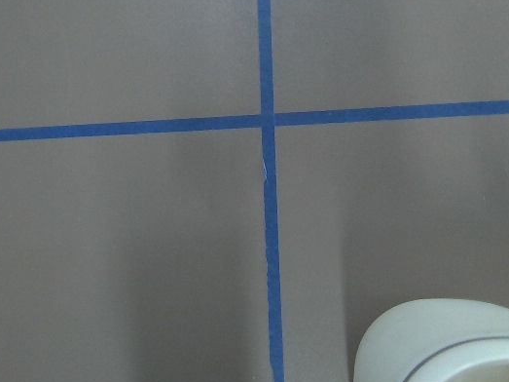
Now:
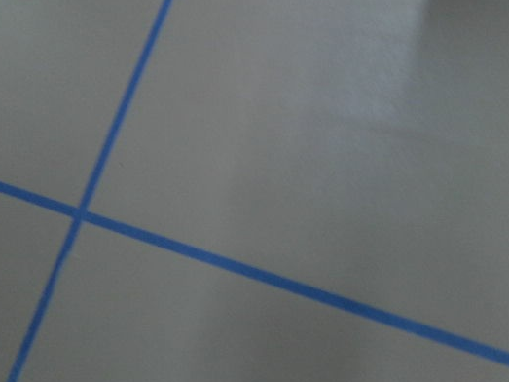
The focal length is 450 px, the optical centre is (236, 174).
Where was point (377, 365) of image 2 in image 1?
[127, 176]
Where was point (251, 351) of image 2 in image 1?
[11, 210]
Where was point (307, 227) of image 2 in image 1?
[28, 72]
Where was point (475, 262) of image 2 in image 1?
[191, 46]
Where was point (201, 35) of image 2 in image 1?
out of view
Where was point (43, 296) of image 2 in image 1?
out of view
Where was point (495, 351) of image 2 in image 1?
[228, 121]
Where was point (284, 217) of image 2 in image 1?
[4, 71]
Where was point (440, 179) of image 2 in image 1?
out of view
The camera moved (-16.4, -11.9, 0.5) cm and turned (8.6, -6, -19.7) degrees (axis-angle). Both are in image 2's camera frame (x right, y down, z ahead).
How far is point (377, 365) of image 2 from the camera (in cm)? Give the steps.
Match in image 1: (127, 176)
Lens distortion: small
Without the rotation = (127, 176) rotated by (-8.6, 6, 19.7) degrees = (169, 213)
Shift in x = 169 - 377 = -208 px
Pixels from centre = 169 - 236 = -67 px
Depth = (focal length * move right - pixels from centre * move ahead) / shift = (450 * (-16.4) - (-67) * 0.5) / (-208) = (-7380 - (-33.5)) / (-208) = -7346.5 / (-208) = 35.3 cm
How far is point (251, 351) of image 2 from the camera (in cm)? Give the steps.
Match in image 1: (11, 210)
Lens distortion: small
Without the rotation = (11, 210) rotated by (-8.6, 6, 19.7) degrees = (54, 206)
Shift in x = 54 - 251 = -197 px
Pixels from centre = 54 - 236 = -182 px
Depth = (focal length * move right - pixels from centre * move ahead) / shift = (450 * (-16.4) - (-182) * 0.5) / (-197) = (-7380 - (-91)) / (-197) = -7289 / (-197) = 37.0 cm
